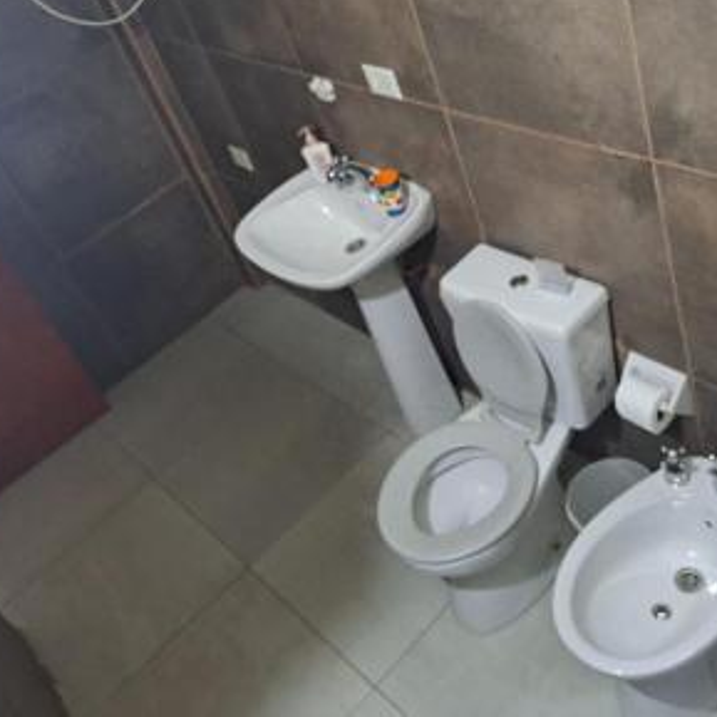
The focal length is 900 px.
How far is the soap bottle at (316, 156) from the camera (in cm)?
237.3
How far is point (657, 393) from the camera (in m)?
1.880
